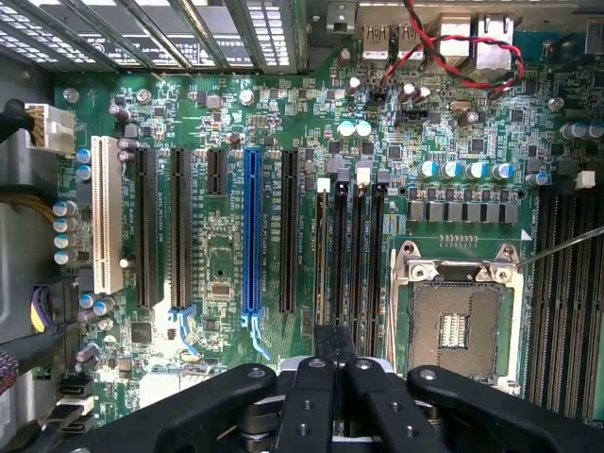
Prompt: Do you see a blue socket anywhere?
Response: Yep

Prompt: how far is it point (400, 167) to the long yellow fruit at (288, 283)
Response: I don't see the long yellow fruit anywhere in the frame.

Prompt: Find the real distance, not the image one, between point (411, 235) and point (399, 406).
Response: Looks like 13.4 cm.

